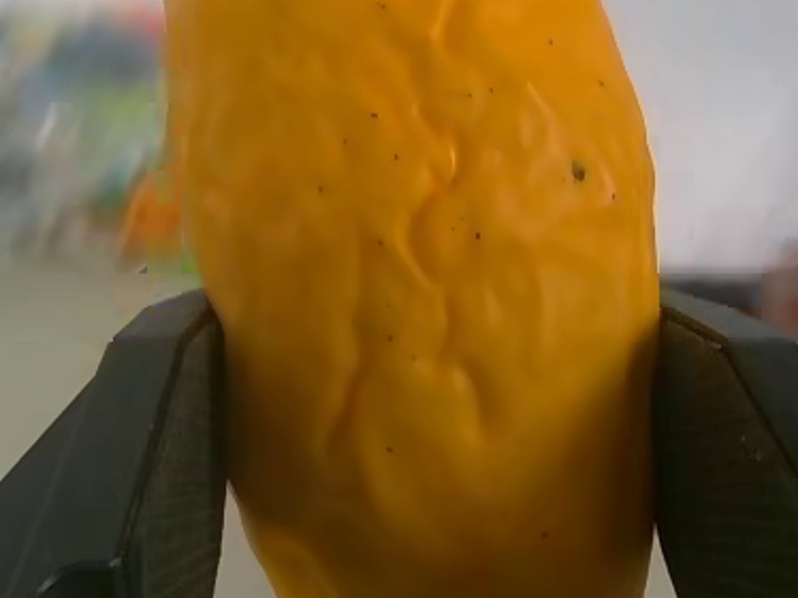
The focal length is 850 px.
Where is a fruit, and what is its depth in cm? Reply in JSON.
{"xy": [417, 242], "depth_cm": 7.4}
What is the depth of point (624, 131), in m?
0.083
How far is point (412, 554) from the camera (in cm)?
7.7
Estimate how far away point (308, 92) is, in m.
0.078
